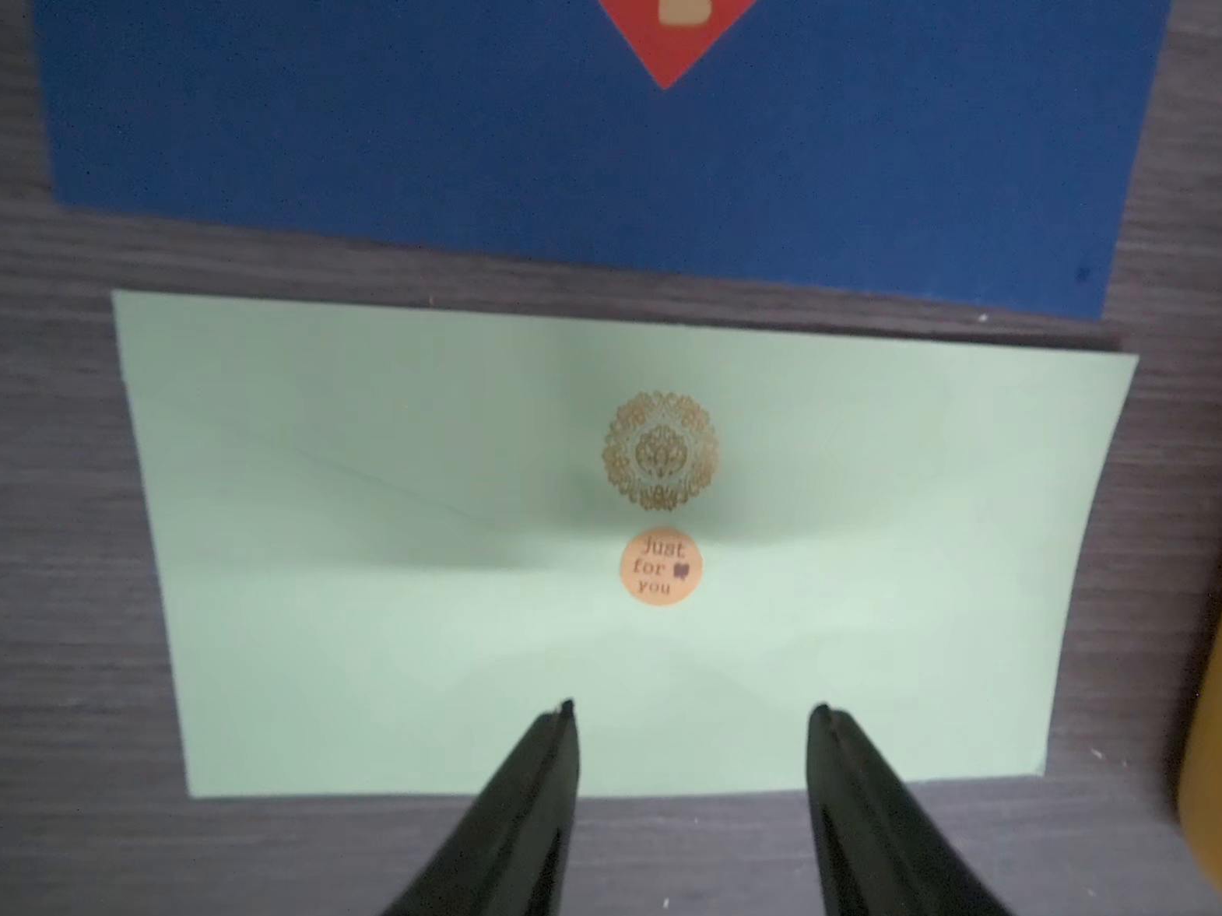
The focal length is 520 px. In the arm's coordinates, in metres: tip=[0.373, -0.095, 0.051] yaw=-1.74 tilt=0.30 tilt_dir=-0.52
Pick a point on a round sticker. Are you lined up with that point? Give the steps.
Round sticker: at (661, 559)
Spot straight below the gripper: (664, 642)
Error right in the picture ≈ 0.000 m
Error up in the picture ≈ 0.020 m
Picture right, in the arm's axes = (cos(yaw), sin(yaw)) = (cos(-1.74), sin(-1.74)) = (-0.168, -0.986)
Picture up, in the arm's axes = (-sin(yaw), cos(yaw)) = (0.986, -0.168)
Move = error right × picture right + error up × picture up = 0.000 × (-0.168, -0.986) + 0.020 × (0.986, -0.168) = (0.020, -0.003) m
New position = tip + move = (0.373, -0.095) + (0.020, -0.003) = (0.393, -0.098) m
Length of the move = √(0.020² + (-0.003)²) = 0.02022 m
Lined up (within 0.02 m)? 0.02022 ≥ 0.02, so no
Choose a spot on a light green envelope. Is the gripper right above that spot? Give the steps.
Light green envelope: at (391, 520)
Spot straight below the gripper: (664, 642)
Error right in the picture ≈ -0.061 m
Error up in the picture ≈ 0.032 m
Picture right, in the arm's axes = (cos(yaw), sin(yaw)) = (cos(-1.74), sin(-1.74)) = (-0.168, -0.986)
Picture up, in the arm's axes = (-sin(yaw), cos(yaw)) = (0.986, -0.168)
Move = error right × picture right + error up × picture up = -0.061 × (-0.168, -0.986) + 0.032 × (0.986, -0.168) = (0.042, 0.055) m
New position = tip + move = (0.373, -0.095) + (0.042, 0.055) = (0.415, -0.040) m
Length of the move = √(0.042² + 0.055²) = 0.069 m
Lined up (within 0.02 m)? 0.069 ≥ 0.02, so no
